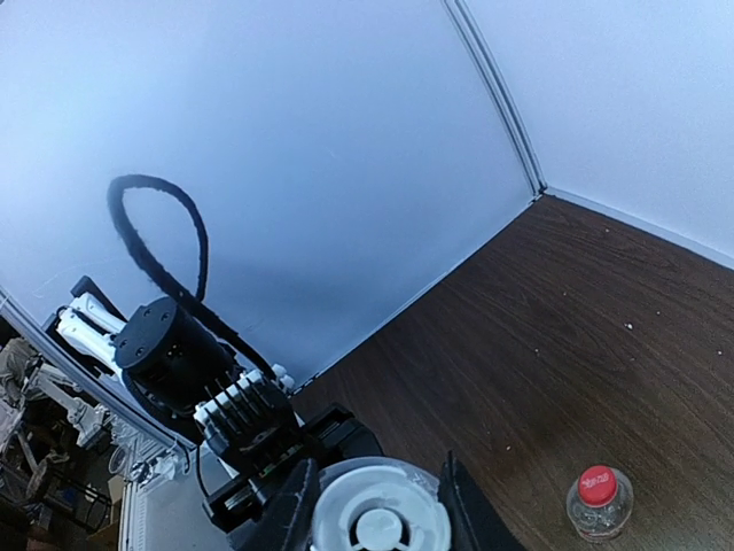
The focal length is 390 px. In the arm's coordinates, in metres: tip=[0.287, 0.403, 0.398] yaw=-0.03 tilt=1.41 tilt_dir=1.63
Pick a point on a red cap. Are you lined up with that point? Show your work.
Red cap: pixel (598, 482)
Where the gripper would land if lowered straight down: (379, 481)
Offset right in the image ~ 0.060 m
Offset up in the image ~ 0.054 m
Image right, in the arm's axes = (cos(yaw), sin(yaw)) = (cos(-0.03), sin(-0.03)) = (1.000, -0.030)
Image up, in the arm's axes = (-sin(yaw), cos(yaw)) = (0.030, 1.000)
Move = offset right * image right + offset up * image up = 0.060 * (1.000, -0.030) + 0.054 * (0.030, 1.000) = (0.062, 0.052) m
New position = tip + move = (0.287, 0.403) + (0.062, 0.052) = (0.349, 0.455) m
Distance to move = sqrt(0.062**2 + 0.052**2) = 0.081 m
Lined up (within 0.02 m)? 0.081 >= 0.02, so no
